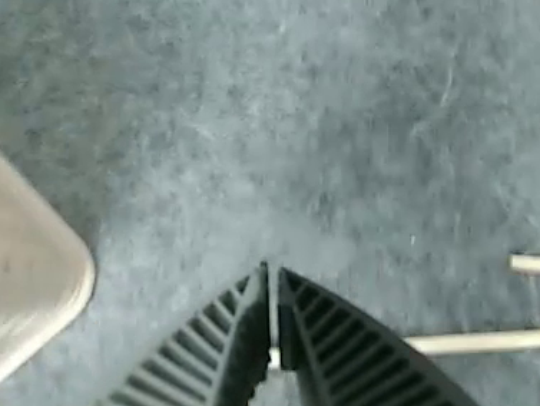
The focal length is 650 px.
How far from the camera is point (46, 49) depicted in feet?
0.835

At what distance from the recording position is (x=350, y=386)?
98 millimetres

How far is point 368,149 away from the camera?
0.255 meters

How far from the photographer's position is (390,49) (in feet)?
0.846

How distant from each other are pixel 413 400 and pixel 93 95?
195 millimetres

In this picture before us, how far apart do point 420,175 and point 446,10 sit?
0.068 meters

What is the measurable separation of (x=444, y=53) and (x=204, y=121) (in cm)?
10.0

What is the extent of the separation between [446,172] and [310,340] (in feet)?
0.521

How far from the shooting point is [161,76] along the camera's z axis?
25.8 cm

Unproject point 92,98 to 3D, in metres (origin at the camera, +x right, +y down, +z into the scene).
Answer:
(-0.067, -0.040, 0.254)

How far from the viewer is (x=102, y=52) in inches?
10.08

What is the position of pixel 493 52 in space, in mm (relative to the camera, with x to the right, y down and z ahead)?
(90, -61, 256)

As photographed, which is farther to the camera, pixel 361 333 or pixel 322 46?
pixel 322 46

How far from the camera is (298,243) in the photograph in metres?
0.249

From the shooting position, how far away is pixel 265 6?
0.261m

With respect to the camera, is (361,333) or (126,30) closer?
(361,333)

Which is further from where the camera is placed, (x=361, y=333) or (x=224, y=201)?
(x=224, y=201)

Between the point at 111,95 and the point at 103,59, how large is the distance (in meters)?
0.014

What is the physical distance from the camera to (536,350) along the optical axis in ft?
0.765

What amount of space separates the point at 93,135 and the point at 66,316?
0.221 feet

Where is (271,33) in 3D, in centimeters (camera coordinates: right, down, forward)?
(0.1, -6.8, 26.1)
